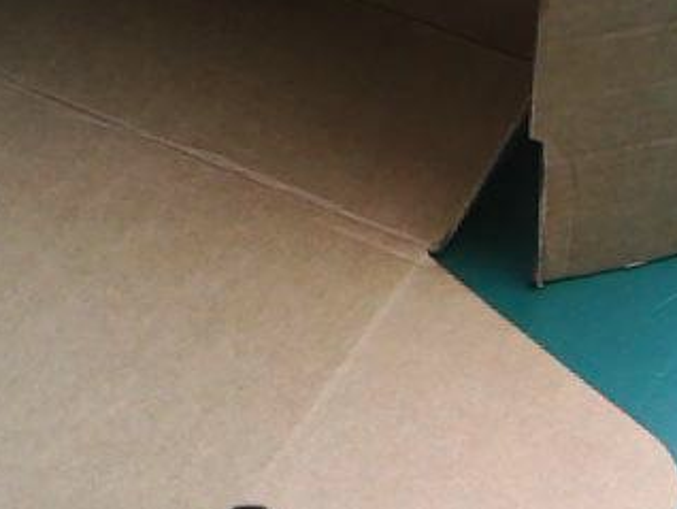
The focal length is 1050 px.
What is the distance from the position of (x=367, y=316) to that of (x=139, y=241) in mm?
76

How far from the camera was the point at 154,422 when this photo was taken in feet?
0.951

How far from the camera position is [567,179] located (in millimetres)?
278

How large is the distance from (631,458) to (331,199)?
0.419ft

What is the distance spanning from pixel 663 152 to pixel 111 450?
0.167 m

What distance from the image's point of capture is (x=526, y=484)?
270mm

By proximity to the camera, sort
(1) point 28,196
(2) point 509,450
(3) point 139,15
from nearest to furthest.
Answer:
(2) point 509,450 < (1) point 28,196 < (3) point 139,15

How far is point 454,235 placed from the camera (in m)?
0.329

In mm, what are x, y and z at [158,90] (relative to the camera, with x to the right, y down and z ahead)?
(-62, -57, 380)

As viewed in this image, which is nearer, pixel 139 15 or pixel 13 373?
pixel 13 373

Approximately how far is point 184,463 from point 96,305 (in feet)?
0.203

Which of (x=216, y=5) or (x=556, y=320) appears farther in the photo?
(x=216, y=5)

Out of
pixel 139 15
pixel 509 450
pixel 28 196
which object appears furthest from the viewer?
pixel 139 15

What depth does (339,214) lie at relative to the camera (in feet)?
1.107

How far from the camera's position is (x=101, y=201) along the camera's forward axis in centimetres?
34.6

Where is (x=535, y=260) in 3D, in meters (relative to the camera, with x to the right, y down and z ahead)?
(0.060, 0.002, 0.320)

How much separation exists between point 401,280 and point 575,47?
0.329ft

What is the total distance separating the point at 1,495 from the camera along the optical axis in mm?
279

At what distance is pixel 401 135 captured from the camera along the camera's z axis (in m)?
0.360

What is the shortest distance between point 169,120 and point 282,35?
58 mm

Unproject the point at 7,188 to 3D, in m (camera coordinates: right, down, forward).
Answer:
(-0.104, -0.021, 0.352)

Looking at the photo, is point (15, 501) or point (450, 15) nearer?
point (15, 501)

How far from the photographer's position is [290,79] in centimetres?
38.0
